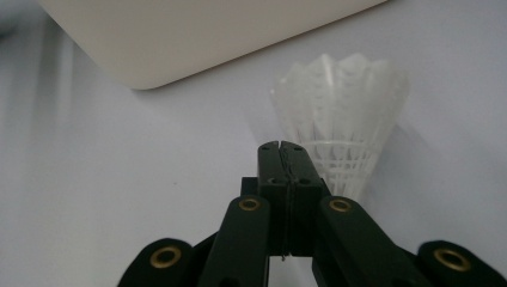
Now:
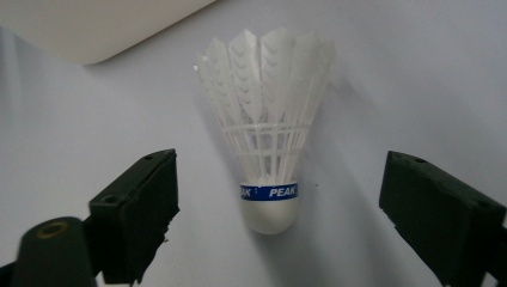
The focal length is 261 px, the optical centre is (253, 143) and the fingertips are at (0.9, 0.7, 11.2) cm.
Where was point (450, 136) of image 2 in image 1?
out of view
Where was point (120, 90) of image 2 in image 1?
[167, 114]
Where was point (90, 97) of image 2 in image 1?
[136, 119]
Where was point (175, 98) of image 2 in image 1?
[224, 123]
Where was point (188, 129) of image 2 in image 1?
[237, 151]
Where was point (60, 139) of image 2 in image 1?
[101, 155]
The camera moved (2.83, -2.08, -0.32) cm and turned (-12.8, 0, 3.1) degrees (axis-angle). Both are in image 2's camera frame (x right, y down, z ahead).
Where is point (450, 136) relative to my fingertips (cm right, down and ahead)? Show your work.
Match in image 1: out of view, so can't triangulate
Depth ≈ 12.5 cm
Right of the camera ≈ 9.6 cm
Down from the camera ≈ -0.3 cm
From the fingertips = (right, down, depth) - fingertips = (9.6, -0.3, 12.5) - (0.9, 0.7, 11.2) = (8.7, -1.0, 1.3) cm
Is that point where the fingertips would close? no
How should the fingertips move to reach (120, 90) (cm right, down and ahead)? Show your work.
Match in image 1: (167, 114)
Lens distortion: small
Without the rotation = (167, 114) rotated by (12.8, 0, -3.1) degrees = (160, 58)
Disparity in x = 160 - 120 = 40 px
Pixels from centre = 160 - 253 = -93 px
Depth = (focal length · move right - pixels from centre · move ahead) / disparity = (261 · 2.83 - (-93) · (-0.32)) / 40 = (738.63 - 29.76) / 40 = 708.87 / 40 = 17.7 cm
Right of the camera = (x - centre x) · depth / focal length = (120 - 253) · 17.7 / 261 = -9.0 cm
Down from the camera = (y - centre y) · depth / focal length = (90 - 143) · 17.7 / 261 = -3.6 cm
From the fingertips = (right, down, depth) - fingertips = (-9.0, -3.6, 17.7) - (0.9, 0.7, 11.2) = (-9.9, -4.3, 6.5) cm
Is that point where the fingertips would close? no
